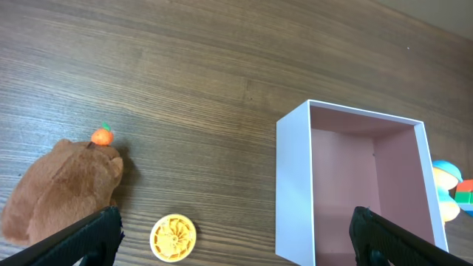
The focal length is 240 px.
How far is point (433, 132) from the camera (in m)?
0.472
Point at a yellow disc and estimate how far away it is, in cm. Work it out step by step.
Pixel: (172, 238)
Opposite edges: (149, 238), (196, 238)
Span in the image = 196 - 149 = 47 px
True span ≈ 5.2 cm
Depth = focal length * true span / span in the image = 240 * 5.2 / 47 = 26.6 cm
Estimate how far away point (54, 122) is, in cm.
29.1
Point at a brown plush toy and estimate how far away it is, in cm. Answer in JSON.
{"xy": [63, 188], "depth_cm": 20.5}
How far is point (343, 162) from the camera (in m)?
0.391
